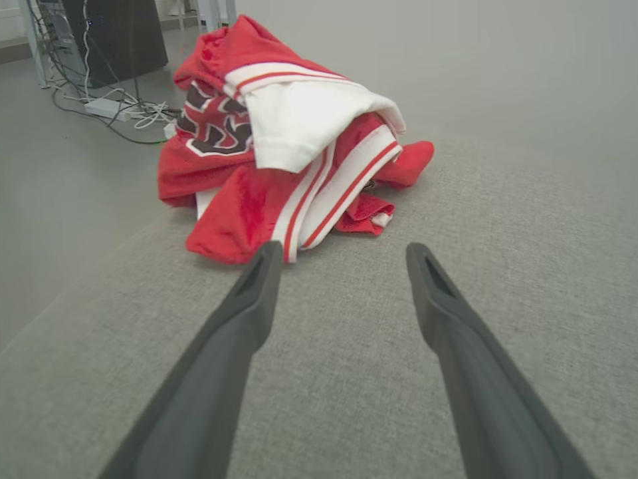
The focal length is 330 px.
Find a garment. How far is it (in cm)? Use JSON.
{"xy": [281, 198], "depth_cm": 20.2}
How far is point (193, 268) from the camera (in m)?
0.218
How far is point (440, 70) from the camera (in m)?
0.666
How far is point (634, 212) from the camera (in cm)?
28.8
